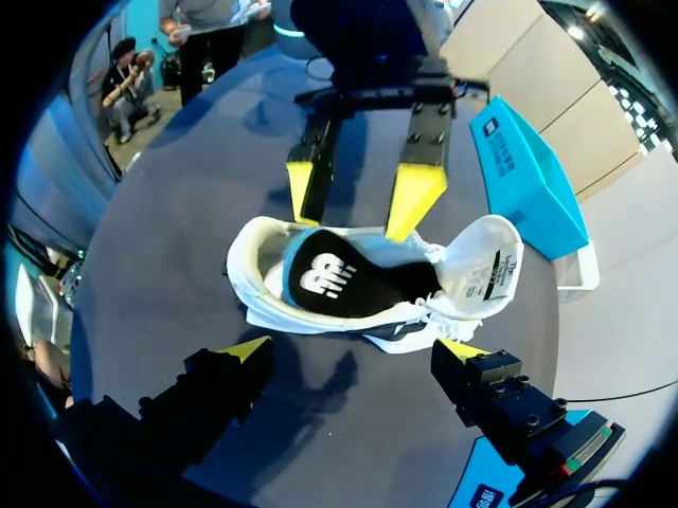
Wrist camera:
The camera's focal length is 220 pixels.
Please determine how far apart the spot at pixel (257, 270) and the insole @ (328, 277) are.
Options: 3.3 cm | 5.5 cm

5.5 cm

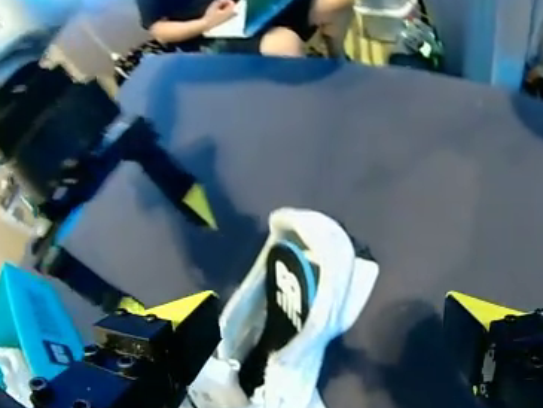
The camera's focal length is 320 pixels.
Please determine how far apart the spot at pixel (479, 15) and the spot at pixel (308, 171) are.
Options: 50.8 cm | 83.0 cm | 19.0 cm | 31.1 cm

50.8 cm

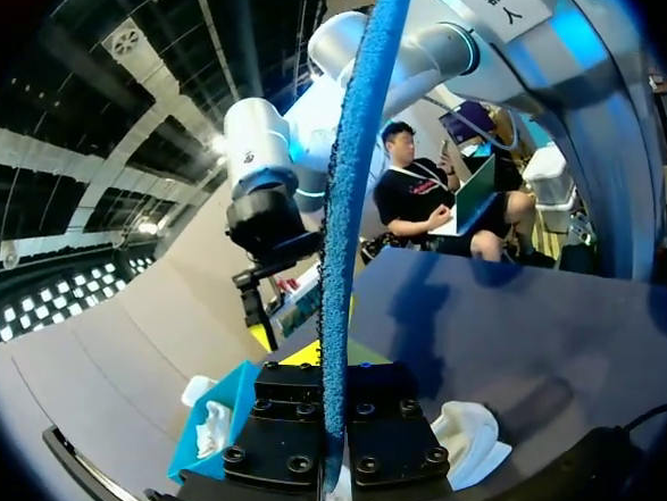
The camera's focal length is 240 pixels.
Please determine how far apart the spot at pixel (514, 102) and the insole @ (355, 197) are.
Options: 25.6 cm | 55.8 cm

55.8 cm

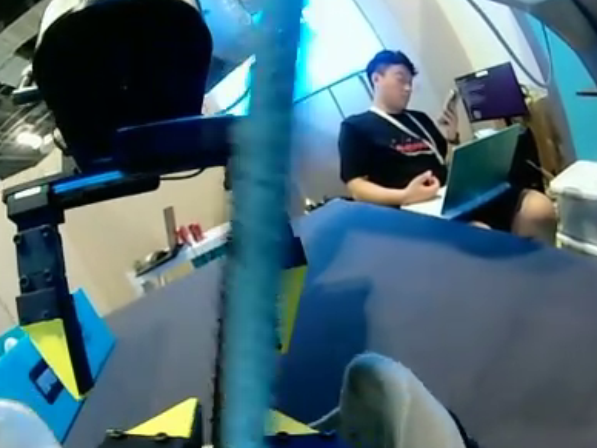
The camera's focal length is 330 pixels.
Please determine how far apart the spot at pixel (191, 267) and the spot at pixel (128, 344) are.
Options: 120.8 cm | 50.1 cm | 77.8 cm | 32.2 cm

120.8 cm

